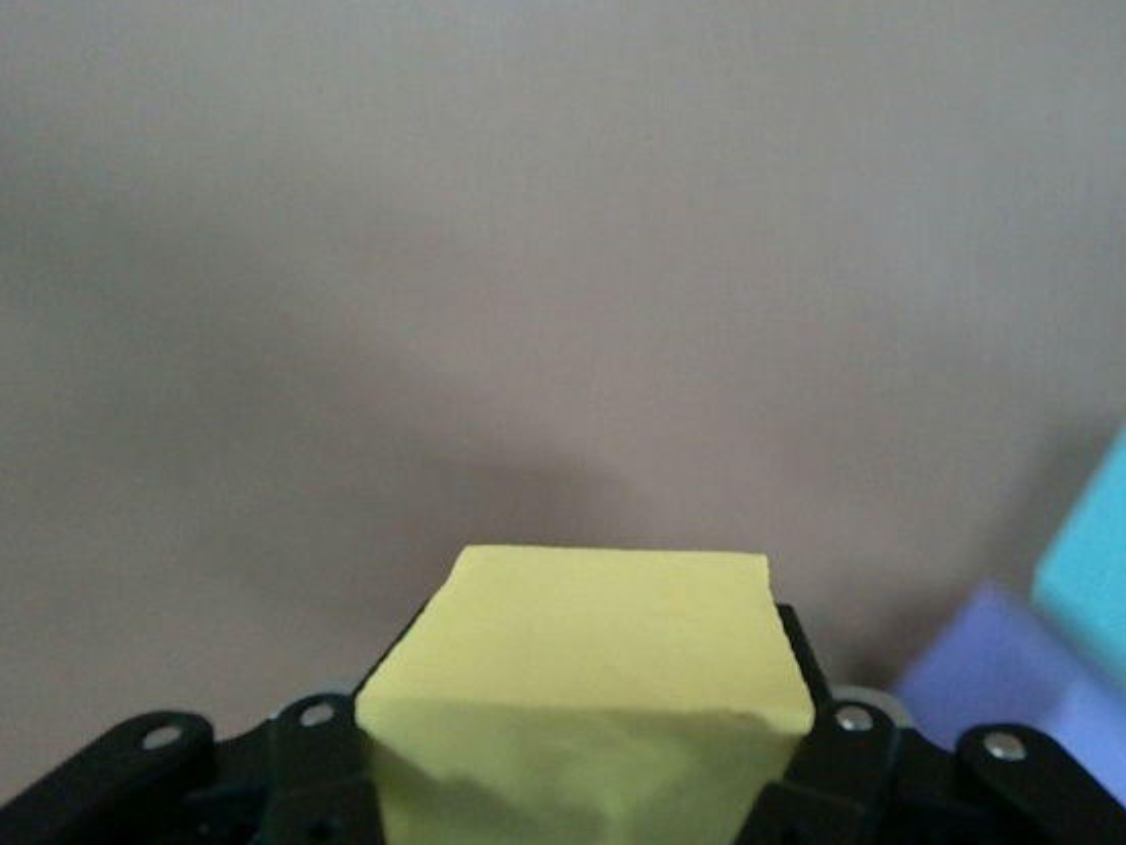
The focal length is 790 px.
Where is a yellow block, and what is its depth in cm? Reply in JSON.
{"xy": [578, 697], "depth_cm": 11.2}
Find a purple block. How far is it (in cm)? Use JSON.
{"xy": [994, 670], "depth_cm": 21.3}
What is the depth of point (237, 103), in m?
0.222
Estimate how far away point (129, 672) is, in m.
0.248
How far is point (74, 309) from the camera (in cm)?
23.1
